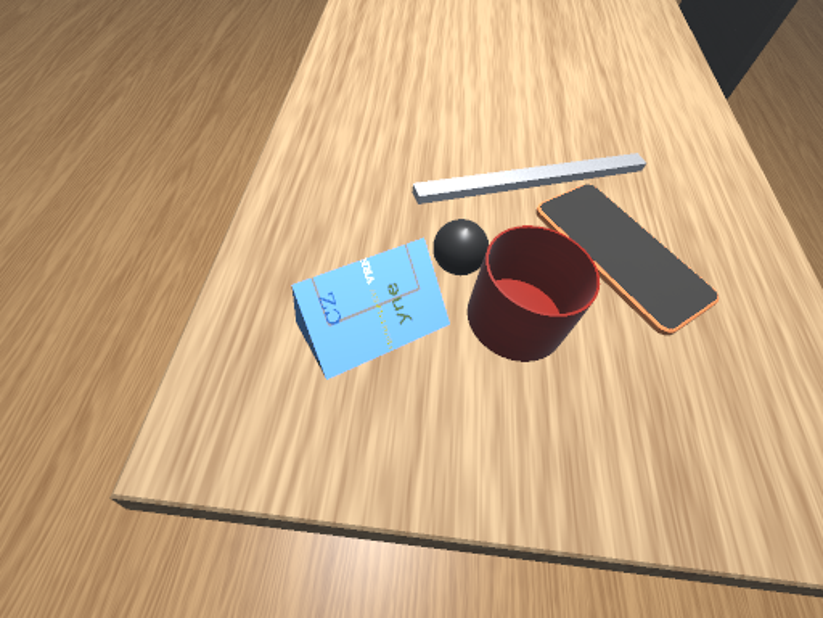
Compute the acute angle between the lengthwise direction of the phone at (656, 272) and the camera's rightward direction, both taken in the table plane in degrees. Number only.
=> 56
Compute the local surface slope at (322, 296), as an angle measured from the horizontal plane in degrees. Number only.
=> 41
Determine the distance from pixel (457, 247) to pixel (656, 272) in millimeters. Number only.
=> 178
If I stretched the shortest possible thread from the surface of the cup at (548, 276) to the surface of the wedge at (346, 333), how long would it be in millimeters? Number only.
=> 14
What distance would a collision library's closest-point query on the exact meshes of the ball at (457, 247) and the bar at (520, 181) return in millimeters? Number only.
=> 52
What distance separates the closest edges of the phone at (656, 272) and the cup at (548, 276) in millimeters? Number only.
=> 52
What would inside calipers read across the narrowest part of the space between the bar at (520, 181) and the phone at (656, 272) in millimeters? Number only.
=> 12
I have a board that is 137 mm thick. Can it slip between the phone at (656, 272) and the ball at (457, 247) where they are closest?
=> no
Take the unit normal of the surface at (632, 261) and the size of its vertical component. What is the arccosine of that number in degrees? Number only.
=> 0
